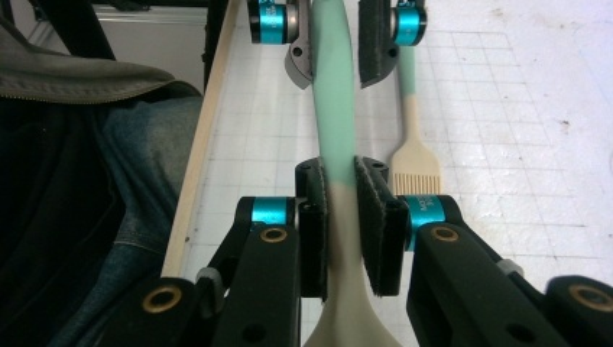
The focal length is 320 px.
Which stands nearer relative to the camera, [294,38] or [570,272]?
[294,38]

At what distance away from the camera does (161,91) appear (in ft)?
1.32

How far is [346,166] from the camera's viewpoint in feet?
0.32

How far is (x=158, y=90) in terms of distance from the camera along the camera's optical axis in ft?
1.33

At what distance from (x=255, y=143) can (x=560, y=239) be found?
201 millimetres

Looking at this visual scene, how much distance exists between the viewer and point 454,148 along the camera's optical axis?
0.22 meters

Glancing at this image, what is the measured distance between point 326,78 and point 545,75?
0.806 ft

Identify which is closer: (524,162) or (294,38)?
(294,38)

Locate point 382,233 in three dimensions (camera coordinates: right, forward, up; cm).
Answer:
(1.9, 7.8, -1.5)

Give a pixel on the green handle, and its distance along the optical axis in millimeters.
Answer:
(330, 87), 99 millimeters

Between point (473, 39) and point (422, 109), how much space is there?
9.8cm

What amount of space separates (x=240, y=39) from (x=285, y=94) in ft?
0.25

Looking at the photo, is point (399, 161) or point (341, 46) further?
point (399, 161)

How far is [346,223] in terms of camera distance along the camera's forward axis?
0.09 meters

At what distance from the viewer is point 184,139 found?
1.021 feet

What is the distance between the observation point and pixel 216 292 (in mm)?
62

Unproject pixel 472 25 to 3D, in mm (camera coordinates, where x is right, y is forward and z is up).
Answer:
(150, 283, 134)

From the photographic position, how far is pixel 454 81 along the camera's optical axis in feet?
0.82
